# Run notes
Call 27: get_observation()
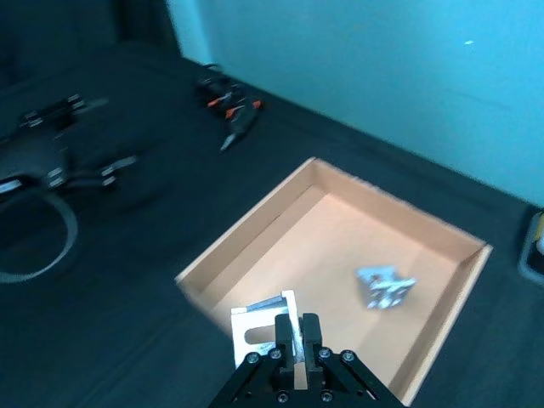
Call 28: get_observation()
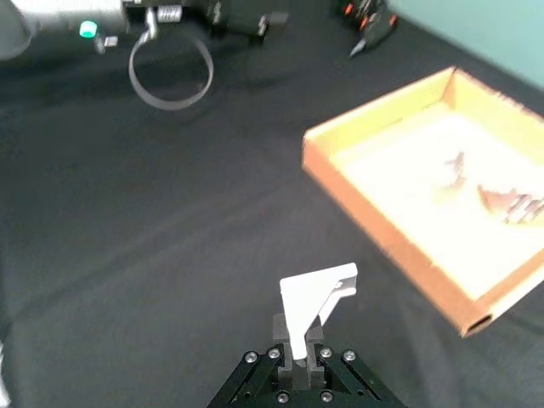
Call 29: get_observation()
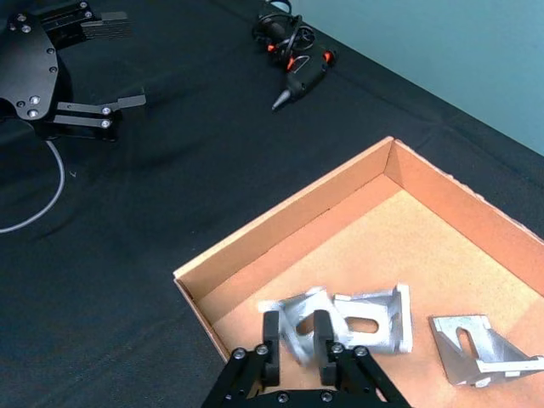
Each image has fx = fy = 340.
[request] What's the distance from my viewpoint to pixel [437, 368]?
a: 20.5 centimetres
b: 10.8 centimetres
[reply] a
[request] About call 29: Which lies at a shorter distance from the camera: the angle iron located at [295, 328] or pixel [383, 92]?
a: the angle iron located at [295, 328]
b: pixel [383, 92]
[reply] a
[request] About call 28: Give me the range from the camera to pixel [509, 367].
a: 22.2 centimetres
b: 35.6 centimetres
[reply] a
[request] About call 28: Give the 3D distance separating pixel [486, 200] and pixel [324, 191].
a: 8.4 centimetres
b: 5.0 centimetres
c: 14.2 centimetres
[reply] c
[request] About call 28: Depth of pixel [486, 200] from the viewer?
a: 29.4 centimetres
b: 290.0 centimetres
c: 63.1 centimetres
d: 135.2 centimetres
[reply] a
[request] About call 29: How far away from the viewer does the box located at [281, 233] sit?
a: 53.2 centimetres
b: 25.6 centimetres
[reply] b
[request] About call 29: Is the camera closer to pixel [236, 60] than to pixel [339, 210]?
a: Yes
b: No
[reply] b
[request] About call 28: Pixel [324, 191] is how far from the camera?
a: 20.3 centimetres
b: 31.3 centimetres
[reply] b
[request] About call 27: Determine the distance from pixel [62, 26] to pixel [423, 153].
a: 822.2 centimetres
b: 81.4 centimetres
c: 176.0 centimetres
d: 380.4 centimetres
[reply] b
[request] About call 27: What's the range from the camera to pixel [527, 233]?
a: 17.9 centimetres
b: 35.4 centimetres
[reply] b
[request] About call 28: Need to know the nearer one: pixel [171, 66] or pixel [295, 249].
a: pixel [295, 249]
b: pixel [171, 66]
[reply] a
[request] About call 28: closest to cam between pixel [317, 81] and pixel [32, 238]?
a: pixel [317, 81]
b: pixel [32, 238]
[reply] b
